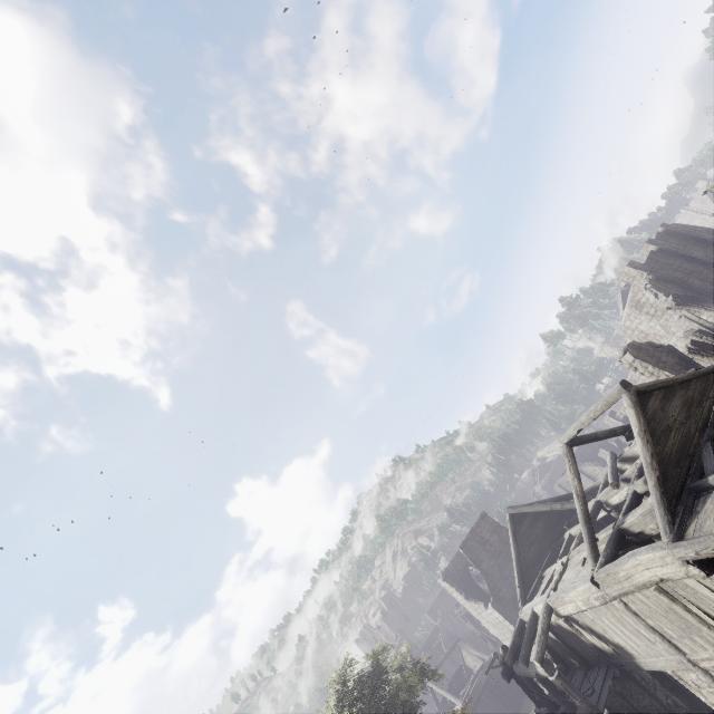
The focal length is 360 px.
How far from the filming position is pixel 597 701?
14664 mm

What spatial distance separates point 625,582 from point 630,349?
1172 cm

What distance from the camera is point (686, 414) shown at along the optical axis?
12.3 metres

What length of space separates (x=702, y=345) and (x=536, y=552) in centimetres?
1525

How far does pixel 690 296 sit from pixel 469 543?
2504 centimetres

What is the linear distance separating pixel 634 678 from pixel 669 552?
9.83 meters

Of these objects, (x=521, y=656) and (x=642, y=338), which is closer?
(x=521, y=656)

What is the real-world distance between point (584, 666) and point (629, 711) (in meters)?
2.16

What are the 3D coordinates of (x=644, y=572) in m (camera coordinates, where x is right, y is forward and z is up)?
(8.70, 10.81, -6.54)

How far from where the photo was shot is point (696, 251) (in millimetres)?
29625

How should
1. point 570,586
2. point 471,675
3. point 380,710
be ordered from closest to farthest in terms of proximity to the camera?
point 570,586
point 380,710
point 471,675

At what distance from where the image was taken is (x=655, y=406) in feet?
41.0

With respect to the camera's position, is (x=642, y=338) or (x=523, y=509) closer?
(x=523, y=509)

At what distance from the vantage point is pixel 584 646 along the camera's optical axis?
635 inches

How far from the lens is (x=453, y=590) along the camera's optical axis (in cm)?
3194

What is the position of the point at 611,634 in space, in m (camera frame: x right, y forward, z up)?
(10.02, 14.04, -10.90)

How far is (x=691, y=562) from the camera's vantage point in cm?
925

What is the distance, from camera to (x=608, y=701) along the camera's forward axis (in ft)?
56.7

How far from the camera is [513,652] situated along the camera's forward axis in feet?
61.3

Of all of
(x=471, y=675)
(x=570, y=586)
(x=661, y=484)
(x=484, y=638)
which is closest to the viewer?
(x=661, y=484)

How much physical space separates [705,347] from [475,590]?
27.0 m

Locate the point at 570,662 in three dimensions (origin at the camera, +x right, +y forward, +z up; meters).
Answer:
(10.89, 18.20, -15.56)

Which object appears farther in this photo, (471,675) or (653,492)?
(471,675)
